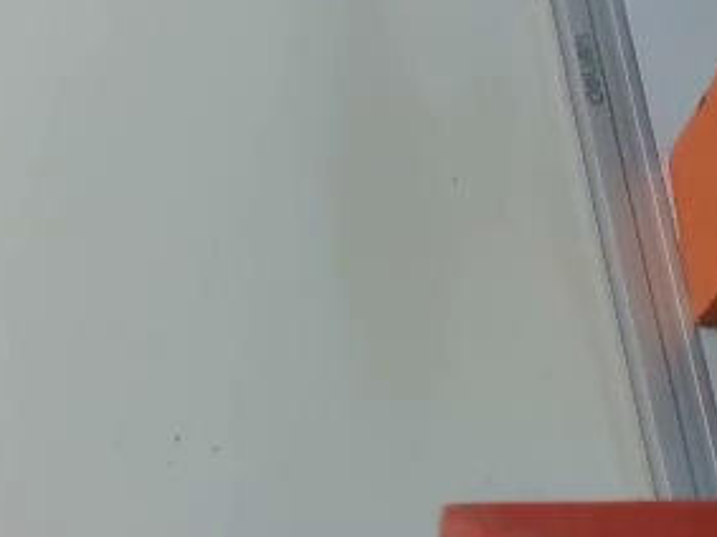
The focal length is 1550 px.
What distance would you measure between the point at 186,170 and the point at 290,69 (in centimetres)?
4.4

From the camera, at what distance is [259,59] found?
1.445 feet

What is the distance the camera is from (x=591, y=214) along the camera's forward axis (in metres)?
0.44

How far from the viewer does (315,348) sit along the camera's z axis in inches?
16.07

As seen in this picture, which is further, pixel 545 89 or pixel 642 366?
pixel 545 89

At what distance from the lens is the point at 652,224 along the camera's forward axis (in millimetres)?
433

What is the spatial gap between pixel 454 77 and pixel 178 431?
0.13 meters

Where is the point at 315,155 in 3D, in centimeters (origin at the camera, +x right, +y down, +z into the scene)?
(-1.2, -3.1, 43.1)

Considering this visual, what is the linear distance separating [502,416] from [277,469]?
6.1cm

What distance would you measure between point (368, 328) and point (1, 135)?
11.3 cm

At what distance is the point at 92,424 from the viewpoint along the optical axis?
391 millimetres

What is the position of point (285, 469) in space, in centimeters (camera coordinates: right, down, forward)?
(-1.9, 5.1, 39.4)

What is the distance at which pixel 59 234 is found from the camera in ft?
1.35

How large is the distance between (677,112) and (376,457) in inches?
5.25

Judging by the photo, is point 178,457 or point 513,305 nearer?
point 178,457

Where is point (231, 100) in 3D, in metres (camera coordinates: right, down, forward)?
(-0.035, -0.047, 0.434)

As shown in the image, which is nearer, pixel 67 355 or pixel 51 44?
pixel 67 355

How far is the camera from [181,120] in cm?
42.9

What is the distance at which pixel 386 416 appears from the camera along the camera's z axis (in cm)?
40.3

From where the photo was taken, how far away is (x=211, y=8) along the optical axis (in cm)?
44.5
